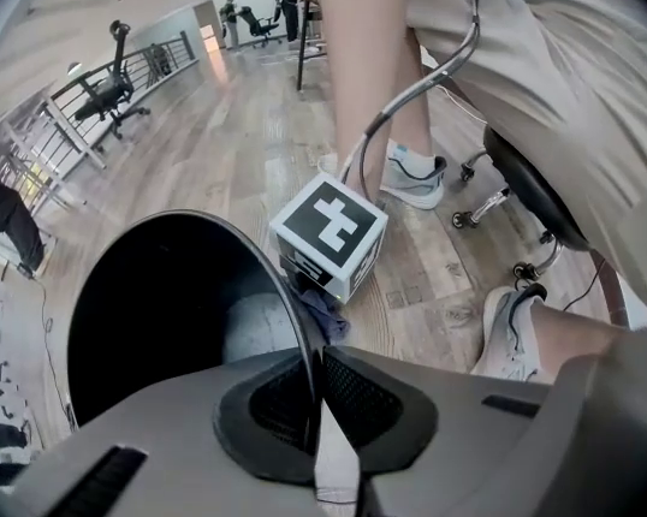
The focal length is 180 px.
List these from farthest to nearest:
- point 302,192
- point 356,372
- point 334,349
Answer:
point 302,192, point 334,349, point 356,372

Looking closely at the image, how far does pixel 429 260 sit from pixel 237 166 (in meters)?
0.588

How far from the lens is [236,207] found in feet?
1.402

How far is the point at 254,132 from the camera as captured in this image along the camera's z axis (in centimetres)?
57.8

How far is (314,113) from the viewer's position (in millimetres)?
614

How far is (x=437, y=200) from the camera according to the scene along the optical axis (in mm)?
382

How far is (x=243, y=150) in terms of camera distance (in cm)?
53.2

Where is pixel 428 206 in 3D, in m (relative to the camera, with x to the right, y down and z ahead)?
(0.249, -0.124, 0.388)

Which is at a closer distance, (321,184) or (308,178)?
(321,184)

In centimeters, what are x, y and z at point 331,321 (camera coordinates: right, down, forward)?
(1.2, 9.8, 27.3)

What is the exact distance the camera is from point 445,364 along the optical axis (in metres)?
0.264

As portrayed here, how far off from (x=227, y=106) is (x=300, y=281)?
1.108 meters

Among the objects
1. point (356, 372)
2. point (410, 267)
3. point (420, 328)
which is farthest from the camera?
point (410, 267)

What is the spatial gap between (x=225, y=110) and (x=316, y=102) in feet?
1.651

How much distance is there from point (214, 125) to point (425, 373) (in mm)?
1046

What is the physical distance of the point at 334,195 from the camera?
0.130m

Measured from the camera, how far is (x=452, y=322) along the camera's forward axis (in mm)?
293

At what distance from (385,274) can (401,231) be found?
0.360 feet

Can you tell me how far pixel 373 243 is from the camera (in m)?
0.129

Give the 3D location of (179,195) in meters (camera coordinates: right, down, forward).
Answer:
(-0.457, -0.202, 0.469)

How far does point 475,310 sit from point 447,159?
1.548 ft

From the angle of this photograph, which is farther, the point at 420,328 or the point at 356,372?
the point at 420,328
